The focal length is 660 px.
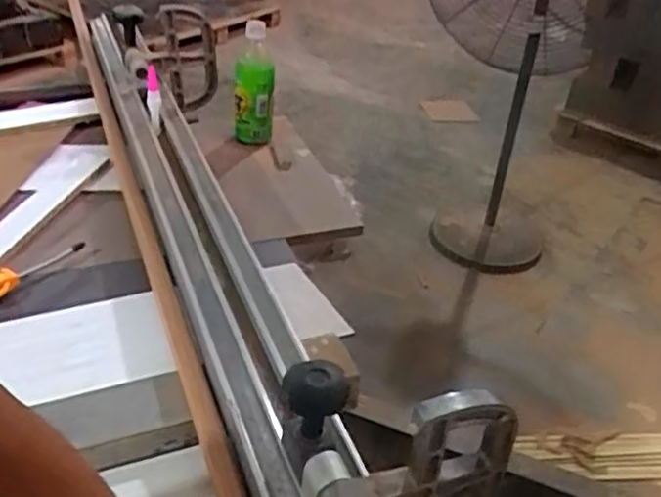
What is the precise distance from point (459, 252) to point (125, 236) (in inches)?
61.78

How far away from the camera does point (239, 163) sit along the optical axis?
1125mm

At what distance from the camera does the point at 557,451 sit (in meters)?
1.660

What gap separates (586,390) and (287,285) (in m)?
1.252

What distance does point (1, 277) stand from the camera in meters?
0.772

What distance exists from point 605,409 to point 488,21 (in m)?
1.428

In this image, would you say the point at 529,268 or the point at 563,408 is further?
the point at 529,268

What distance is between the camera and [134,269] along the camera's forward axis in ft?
2.656

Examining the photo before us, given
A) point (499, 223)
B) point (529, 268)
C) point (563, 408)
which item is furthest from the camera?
point (499, 223)

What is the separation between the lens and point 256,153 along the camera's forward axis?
44.43 inches

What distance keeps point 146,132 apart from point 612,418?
1.439 meters

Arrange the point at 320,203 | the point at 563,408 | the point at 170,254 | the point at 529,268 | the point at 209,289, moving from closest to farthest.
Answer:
1. the point at 209,289
2. the point at 170,254
3. the point at 320,203
4. the point at 563,408
5. the point at 529,268

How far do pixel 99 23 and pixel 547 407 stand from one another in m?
1.468

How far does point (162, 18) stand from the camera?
40.13 inches

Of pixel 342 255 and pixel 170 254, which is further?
pixel 342 255

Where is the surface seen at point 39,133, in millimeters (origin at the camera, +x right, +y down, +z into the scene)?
(-475, -188, 1071)

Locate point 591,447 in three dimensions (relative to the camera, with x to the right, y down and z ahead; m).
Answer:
(0.659, 0.503, 1.659)

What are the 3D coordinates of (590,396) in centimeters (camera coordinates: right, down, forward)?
(71.1, 40.6, 179.7)

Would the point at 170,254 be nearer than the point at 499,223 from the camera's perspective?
Yes

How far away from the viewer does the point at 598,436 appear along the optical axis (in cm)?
171.9

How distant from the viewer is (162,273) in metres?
0.776

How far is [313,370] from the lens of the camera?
0.474 metres

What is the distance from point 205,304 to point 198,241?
105 millimetres
